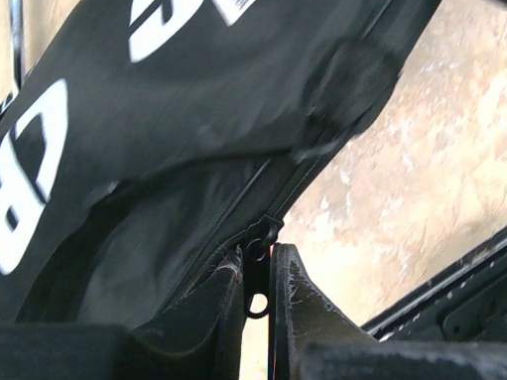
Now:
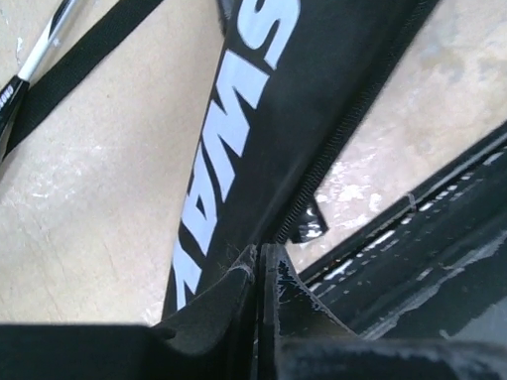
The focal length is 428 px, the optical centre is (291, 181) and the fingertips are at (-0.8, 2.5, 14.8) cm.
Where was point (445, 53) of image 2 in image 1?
[338, 235]
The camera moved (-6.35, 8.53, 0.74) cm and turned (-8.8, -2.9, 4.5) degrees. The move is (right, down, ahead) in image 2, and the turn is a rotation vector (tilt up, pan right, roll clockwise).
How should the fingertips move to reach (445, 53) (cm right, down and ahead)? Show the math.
Same point in image 1: (338, 235)
Lens distortion: small
Without the rotation = (338, 235) rotated by (8.8, 2.9, -4.5) degrees = (361, 164)
Shift in y = 164 - 53 = 111 px
Pixels from centre = 164 - 181 = -17 px
Depth = (focal length · move down - pixels from centre · move ahead) / shift = (428 · 8.53 - (-17) · 0.74) / 111 = (3650.84 - (-12.58)) / 111 = 3663.42 / 111 = 33.0 cm
Right of the camera ≈ 12.0 cm
Down from the camera ≈ -10.0 cm
From the fingertips = (right, down, depth) - fingertips = (12.0, -10.0, 33.0) - (-0.8, 2.5, 14.8) = (12.8, -12.5, 18.2) cm
Would the fingertips close on that exact spot? no
